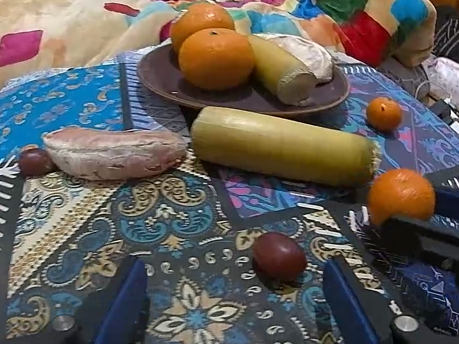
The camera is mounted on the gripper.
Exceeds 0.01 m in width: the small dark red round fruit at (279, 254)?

Yep

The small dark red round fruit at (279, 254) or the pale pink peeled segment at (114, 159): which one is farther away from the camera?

That would be the pale pink peeled segment.

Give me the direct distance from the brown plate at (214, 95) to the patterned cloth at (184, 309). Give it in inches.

The distance is about 7.2 in.

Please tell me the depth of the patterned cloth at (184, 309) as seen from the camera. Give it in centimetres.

Its depth is about 12.2 cm.

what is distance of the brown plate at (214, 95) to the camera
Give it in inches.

Looks like 10.0 in.

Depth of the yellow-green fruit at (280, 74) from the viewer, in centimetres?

It's roughly 23.3 cm from the lens.

